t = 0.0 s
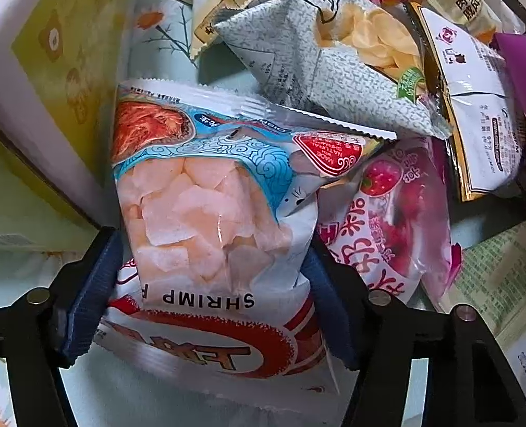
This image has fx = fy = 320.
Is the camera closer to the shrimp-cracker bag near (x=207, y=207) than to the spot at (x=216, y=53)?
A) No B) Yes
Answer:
B) Yes
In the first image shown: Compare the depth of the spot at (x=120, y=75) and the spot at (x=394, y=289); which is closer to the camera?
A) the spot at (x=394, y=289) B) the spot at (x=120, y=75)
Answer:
A) the spot at (x=394, y=289)
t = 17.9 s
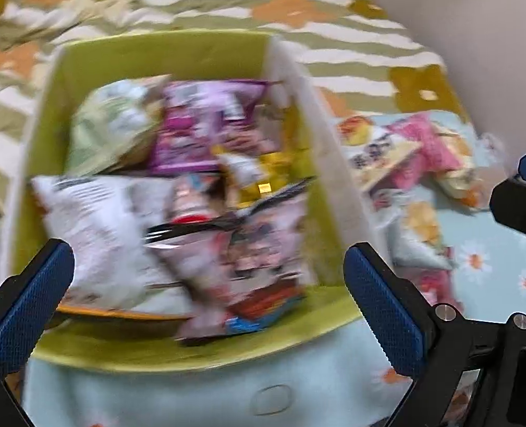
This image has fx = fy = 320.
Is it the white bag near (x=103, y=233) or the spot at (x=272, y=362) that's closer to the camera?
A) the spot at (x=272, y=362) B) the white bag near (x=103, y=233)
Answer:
B) the white bag near (x=103, y=233)
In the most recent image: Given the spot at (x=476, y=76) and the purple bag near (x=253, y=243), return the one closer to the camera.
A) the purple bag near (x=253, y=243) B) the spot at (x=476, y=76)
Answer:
A) the purple bag near (x=253, y=243)
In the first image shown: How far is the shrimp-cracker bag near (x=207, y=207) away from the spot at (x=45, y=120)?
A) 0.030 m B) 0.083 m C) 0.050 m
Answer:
C) 0.050 m
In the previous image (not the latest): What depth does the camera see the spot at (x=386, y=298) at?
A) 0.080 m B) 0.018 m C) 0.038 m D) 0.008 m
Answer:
A) 0.080 m
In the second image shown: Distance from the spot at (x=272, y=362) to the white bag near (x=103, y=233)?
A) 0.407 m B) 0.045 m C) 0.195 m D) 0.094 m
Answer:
C) 0.195 m
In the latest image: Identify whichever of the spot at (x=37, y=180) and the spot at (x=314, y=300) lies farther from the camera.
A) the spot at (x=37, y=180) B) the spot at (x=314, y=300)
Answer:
B) the spot at (x=314, y=300)
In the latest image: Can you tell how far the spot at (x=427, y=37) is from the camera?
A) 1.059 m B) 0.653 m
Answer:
A) 1.059 m
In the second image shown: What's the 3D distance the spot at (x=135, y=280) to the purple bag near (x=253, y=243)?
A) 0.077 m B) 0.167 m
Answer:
A) 0.077 m
